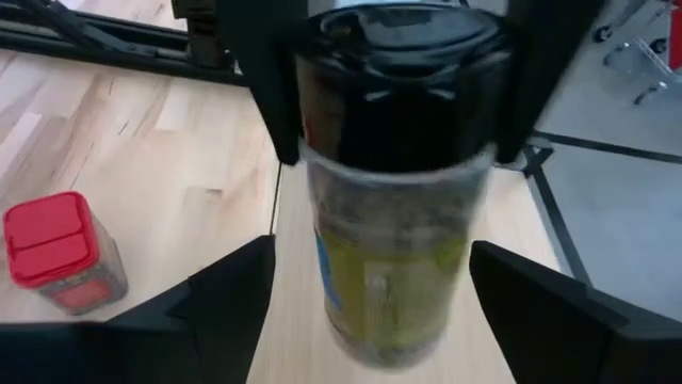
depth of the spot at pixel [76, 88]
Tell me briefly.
The spot at pixel [76, 88] sits about 0.41 metres away.

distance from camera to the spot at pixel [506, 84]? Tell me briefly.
The spot at pixel [506, 84] sits about 0.06 metres away.

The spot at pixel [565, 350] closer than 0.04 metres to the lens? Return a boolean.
false

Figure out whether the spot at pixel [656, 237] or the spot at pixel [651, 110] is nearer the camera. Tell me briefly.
Looks like the spot at pixel [656, 237].

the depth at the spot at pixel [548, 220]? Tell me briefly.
It's about 1.47 metres away.

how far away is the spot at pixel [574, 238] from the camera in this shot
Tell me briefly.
I'd estimate 1.44 metres.

